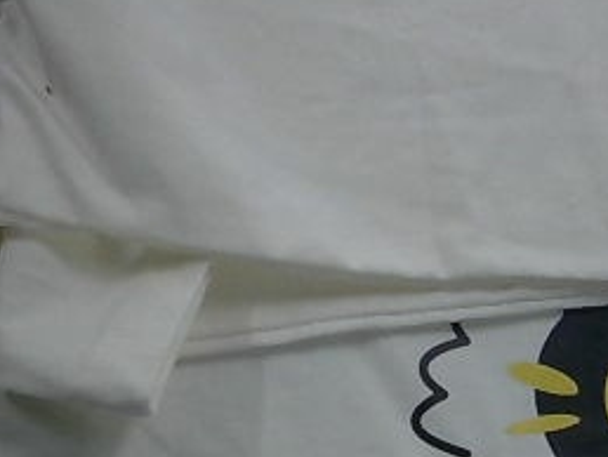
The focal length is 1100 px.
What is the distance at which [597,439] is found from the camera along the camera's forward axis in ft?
1.029

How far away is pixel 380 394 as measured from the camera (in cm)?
30.6

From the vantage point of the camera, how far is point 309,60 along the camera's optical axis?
1.084 ft

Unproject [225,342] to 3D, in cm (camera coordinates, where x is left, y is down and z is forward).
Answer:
(2.2, 3.2, 30.1)

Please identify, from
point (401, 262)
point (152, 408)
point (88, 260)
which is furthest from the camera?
point (401, 262)

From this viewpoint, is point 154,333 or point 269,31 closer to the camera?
point 154,333

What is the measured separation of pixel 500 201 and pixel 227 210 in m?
0.082

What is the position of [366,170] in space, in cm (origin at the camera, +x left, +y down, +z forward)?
(-1.8, -1.7, 32.4)

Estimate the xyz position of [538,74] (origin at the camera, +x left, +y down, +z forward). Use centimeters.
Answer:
(-7.2, -4.7, 34.5)

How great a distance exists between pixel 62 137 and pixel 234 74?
54mm

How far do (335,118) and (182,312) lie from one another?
76 mm

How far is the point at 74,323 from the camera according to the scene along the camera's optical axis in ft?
0.948

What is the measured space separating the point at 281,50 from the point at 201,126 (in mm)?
35

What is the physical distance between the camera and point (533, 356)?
1.042 ft

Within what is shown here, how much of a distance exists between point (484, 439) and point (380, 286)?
2.05 inches

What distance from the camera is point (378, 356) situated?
30.9 centimetres

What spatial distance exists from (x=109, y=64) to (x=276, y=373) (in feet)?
0.330

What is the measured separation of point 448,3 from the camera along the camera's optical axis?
0.345m

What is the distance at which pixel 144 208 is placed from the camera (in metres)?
0.306

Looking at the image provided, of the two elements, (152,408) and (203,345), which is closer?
(152,408)

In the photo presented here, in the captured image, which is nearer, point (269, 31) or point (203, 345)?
point (203, 345)

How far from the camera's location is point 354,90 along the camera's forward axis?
330mm

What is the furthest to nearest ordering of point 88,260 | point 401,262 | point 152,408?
point 401,262 → point 88,260 → point 152,408
